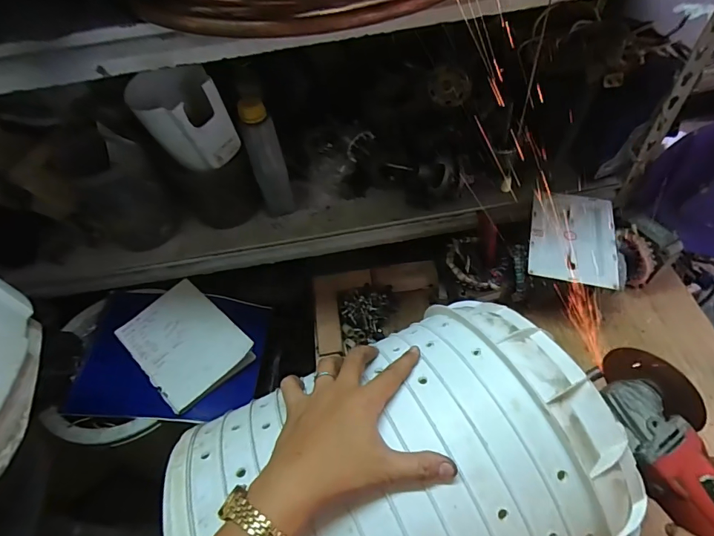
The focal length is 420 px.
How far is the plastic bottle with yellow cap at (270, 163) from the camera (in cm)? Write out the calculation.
Edges: (247, 96), (284, 214)
Physical size ≈ 21.5 cm
Size in the image = √((284 - 247)² + (214 - 96)²) = 124 px
Depth = focal length · physical size / size in the image = 420 · 21.5 / 124 = 72.8 cm
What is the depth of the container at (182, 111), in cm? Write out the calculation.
Edges: (145, 71), (220, 168)
Physical size ≈ 18.9 cm
Size in the image = √((220 - 145)² + (168 - 71)²) = 123 px
Depth = focal length · physical size / size in the image = 420 · 18.9 / 123 = 64.5 cm
